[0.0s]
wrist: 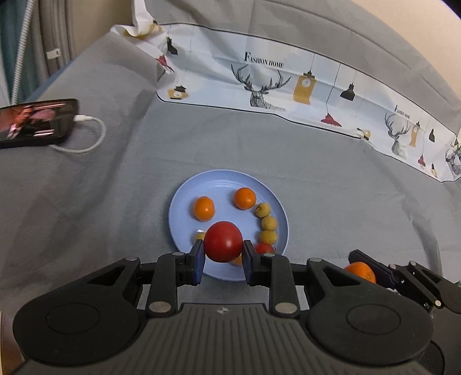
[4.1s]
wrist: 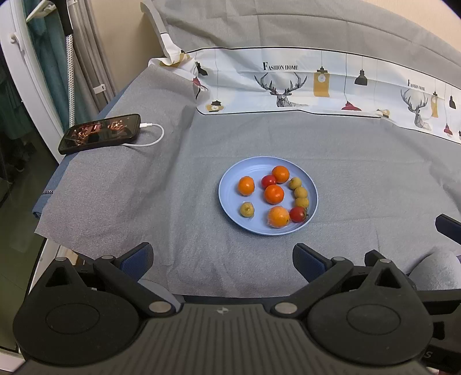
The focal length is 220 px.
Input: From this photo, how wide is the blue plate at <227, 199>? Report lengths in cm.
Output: 19.5
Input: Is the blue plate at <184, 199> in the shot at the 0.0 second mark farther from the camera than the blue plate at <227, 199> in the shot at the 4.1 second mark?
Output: Nope
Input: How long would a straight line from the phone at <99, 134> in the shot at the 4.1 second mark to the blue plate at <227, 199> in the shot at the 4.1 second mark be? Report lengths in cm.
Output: 26.8
